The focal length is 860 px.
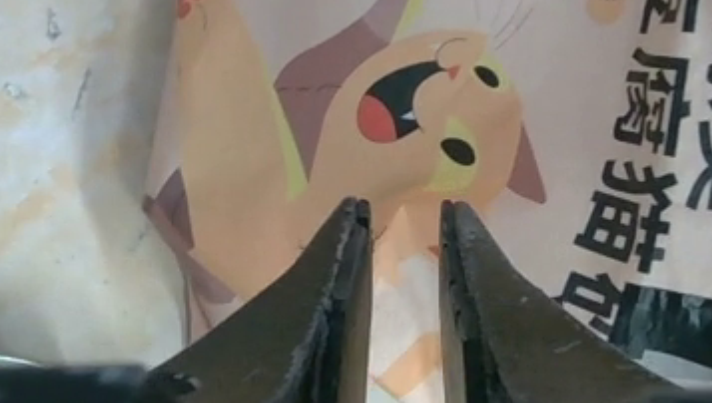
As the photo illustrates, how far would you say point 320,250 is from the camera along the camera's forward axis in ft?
0.40

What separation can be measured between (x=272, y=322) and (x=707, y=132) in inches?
5.52

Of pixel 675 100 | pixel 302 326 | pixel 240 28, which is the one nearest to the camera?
pixel 302 326

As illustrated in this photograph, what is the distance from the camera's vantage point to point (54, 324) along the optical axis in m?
0.31

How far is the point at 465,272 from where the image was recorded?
0.11m

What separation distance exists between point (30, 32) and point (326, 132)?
0.12 meters

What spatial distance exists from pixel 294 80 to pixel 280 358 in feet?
0.57

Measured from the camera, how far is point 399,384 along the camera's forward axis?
0.24 m

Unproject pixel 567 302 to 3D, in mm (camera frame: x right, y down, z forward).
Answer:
(52, 24, 212)

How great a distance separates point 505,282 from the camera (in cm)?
10.7

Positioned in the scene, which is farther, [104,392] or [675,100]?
[675,100]

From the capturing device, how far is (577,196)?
21.4cm

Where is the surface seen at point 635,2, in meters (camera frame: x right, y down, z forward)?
(0.071, -0.050, 0.212)

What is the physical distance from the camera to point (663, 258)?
201mm

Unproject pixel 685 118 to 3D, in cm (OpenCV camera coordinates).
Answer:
(7.8, -2.0, 20.0)

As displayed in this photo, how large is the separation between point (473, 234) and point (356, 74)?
0.12 m

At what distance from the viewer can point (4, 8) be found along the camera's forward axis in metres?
0.29

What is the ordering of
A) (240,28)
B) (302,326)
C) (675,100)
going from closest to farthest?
(302,326), (675,100), (240,28)

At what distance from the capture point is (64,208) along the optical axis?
307 mm

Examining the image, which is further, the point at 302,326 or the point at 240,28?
the point at 240,28

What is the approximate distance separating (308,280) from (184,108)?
0.18m

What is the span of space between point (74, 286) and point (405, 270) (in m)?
0.14
